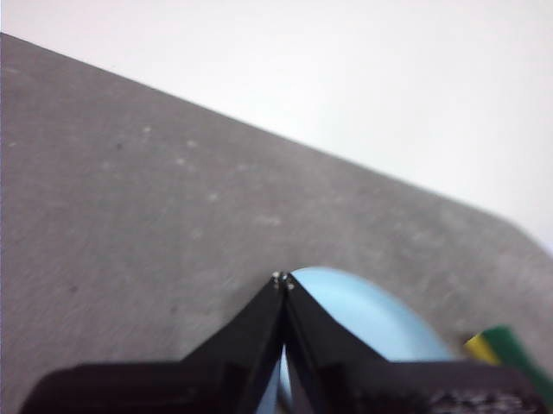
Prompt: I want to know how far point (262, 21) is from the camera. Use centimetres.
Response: About 70.9 cm.

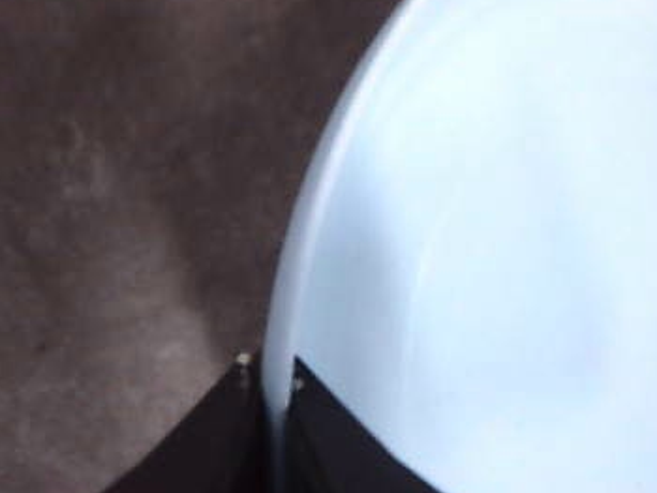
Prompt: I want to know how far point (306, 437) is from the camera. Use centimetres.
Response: About 10.3 cm.

